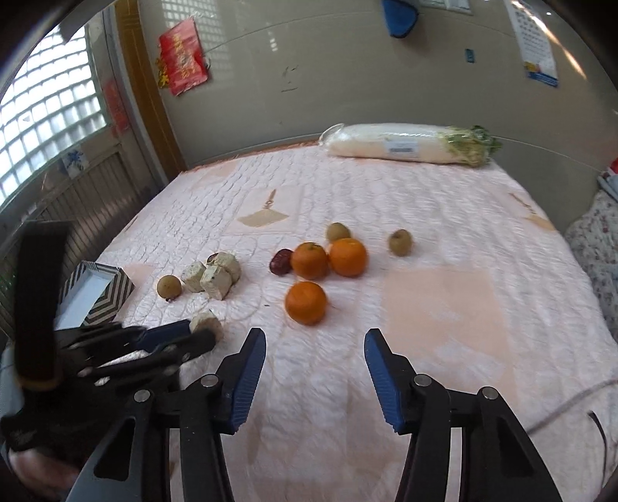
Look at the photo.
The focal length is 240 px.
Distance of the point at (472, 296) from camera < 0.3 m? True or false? True
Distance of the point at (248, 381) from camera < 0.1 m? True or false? True
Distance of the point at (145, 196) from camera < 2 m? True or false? True
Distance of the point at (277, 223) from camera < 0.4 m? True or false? True
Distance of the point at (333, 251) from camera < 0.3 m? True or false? True
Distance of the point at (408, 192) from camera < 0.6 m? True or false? True
